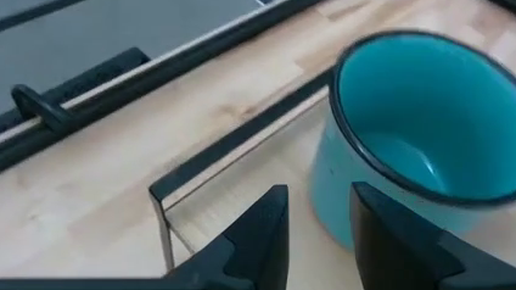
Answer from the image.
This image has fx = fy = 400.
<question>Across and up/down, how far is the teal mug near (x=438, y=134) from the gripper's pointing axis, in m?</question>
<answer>You'd move 0.090 meters right and 0.032 meters down.</answer>
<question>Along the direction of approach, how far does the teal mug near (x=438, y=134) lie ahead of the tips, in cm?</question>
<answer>I'd say 14.0 centimeters.</answer>
